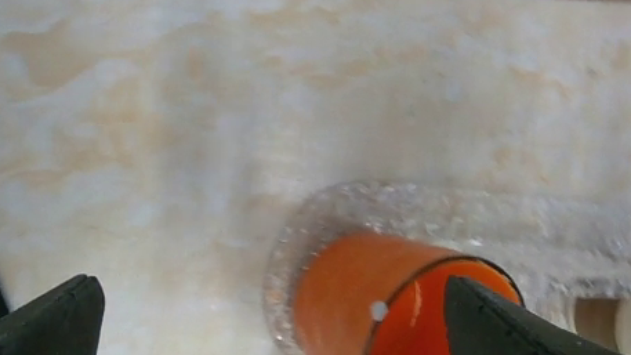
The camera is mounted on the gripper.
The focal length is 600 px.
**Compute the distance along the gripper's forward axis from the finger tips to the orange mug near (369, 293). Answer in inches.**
2.4in

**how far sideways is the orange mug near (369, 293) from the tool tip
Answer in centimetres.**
right by 4.3cm

